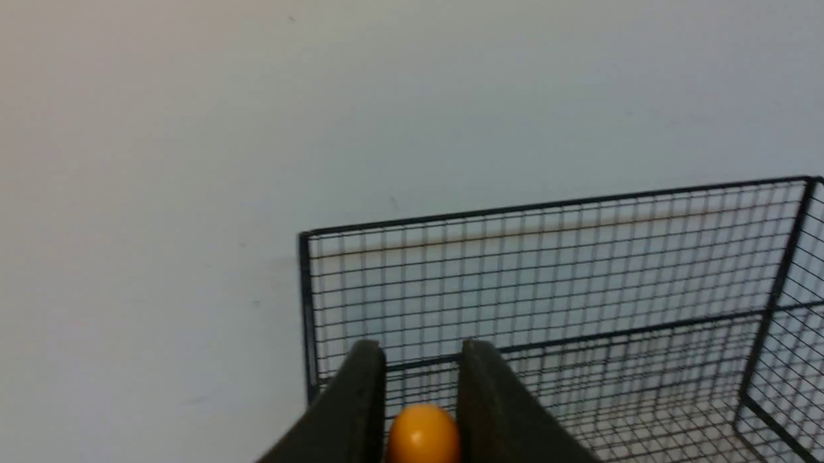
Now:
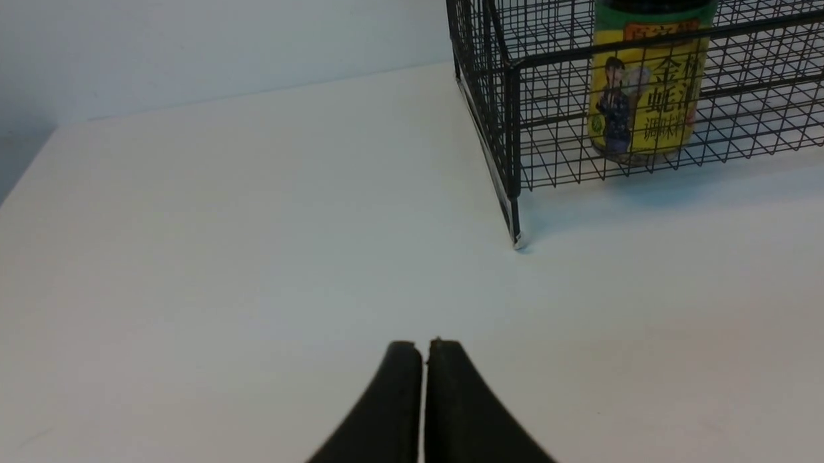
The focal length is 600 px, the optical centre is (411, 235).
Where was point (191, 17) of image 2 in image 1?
[21, 442]
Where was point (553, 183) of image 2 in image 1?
out of view
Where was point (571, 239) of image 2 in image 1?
out of view
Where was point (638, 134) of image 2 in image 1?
out of view
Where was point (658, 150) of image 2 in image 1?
out of view
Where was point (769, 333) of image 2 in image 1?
out of view
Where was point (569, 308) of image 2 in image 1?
out of view
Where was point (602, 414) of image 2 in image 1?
out of view
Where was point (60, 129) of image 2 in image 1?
out of view
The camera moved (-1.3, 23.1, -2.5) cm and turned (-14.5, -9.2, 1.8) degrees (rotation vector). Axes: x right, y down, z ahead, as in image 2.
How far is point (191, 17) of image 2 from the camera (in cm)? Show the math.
Same point in image 1: (21, 442)
Lens distortion: small
Without the rotation = (21, 442) rotated by (14.5, 9.2, -1.8) degrees = (165, 282)
Shift in y = 282 - 17 = 265 px
Pixels from centre = 282 - 235 = 47 px
Depth = (focal length * move down - pixels from centre * move ahead) / shift = (600 * 23.1 - 47 * (-2.5)) / 265 = (13860 - (-117.5)) / 265 = 13977.5 / 265 = 52.7 cm
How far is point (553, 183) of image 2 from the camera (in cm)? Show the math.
Same point in image 1: out of view, so can't triangulate
Depth by eye: about 40.4 cm
